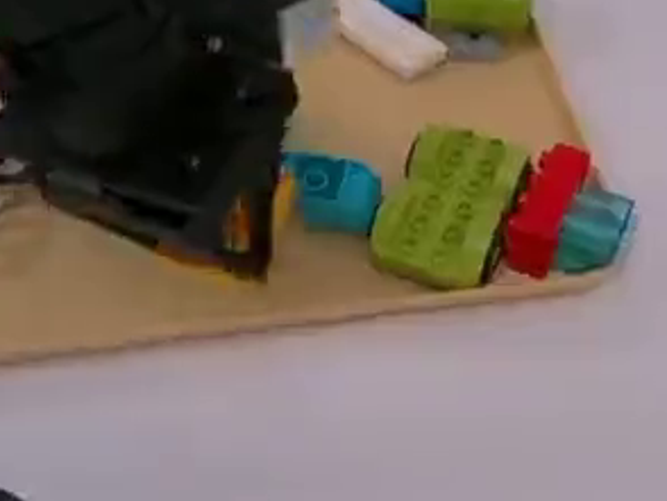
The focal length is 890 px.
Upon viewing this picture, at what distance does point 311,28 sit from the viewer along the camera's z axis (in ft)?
1.178

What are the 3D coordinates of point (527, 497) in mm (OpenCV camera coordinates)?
(79, 101, 361)

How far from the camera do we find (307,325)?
42.2 centimetres

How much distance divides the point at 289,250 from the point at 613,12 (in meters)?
0.293

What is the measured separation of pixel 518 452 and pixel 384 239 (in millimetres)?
116

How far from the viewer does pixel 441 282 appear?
41.8 centimetres

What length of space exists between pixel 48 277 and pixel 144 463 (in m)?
0.113

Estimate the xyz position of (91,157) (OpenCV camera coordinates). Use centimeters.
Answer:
(-8.1, -3.2, 31.3)

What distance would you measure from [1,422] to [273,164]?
0.531ft

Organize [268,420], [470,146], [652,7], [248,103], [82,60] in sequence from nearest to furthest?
[82,60]
[248,103]
[268,420]
[470,146]
[652,7]

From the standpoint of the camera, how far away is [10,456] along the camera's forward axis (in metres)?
0.388

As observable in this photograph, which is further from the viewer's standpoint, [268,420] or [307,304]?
[307,304]

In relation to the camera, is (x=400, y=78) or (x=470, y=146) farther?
(x=400, y=78)

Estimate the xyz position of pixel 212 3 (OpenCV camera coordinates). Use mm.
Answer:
(-42, -86, 314)

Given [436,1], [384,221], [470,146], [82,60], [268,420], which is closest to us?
[82,60]

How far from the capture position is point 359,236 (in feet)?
1.479

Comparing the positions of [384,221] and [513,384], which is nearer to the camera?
[513,384]

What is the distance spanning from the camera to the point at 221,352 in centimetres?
41.5

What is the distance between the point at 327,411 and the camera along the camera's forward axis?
392 millimetres

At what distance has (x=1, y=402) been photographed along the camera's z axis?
40.5cm

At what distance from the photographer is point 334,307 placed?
1.374 feet

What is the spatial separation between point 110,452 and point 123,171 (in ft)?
0.436

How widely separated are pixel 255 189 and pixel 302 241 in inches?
3.58
